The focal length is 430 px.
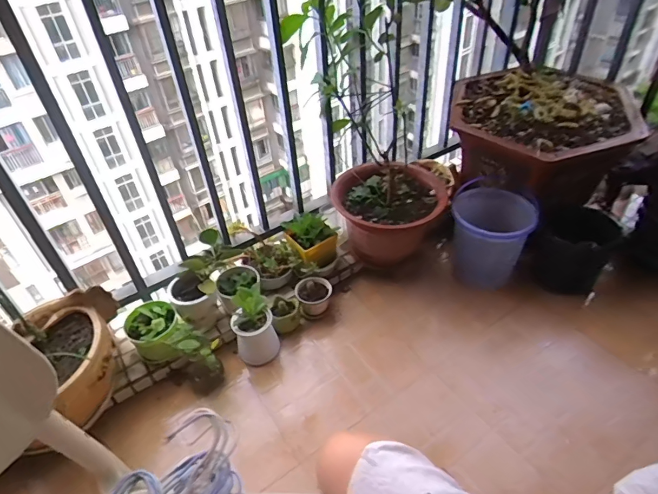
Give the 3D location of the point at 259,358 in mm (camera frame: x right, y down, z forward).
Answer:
(-178, 284, 1101)

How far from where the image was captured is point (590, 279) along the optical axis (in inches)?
51.97

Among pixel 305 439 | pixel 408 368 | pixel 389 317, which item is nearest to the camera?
pixel 305 439

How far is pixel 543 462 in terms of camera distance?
0.853 m

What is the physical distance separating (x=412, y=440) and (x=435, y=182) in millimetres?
682

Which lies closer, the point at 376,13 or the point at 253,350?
the point at 376,13

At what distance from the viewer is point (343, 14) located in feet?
3.336

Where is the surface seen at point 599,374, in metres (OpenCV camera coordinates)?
(0.602, 0.283, 0.973)

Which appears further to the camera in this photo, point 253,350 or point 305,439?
point 253,350

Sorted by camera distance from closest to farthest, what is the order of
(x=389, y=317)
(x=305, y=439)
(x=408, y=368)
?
(x=305, y=439), (x=408, y=368), (x=389, y=317)

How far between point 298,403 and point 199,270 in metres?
0.408

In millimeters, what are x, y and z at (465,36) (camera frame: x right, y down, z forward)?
(401, -622, 1265)

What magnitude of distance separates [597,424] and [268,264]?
858 millimetres

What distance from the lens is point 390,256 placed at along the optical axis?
3.920 ft

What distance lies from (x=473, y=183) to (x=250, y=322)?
0.695m

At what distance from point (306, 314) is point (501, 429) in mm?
542

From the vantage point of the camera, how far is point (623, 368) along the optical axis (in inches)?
38.90

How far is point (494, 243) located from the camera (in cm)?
111.1

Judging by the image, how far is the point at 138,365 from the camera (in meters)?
1.058

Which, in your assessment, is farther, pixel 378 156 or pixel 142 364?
pixel 378 156

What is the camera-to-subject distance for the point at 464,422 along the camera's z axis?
96.3cm

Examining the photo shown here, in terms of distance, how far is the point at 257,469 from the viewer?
918mm

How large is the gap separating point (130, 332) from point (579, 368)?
104.4cm
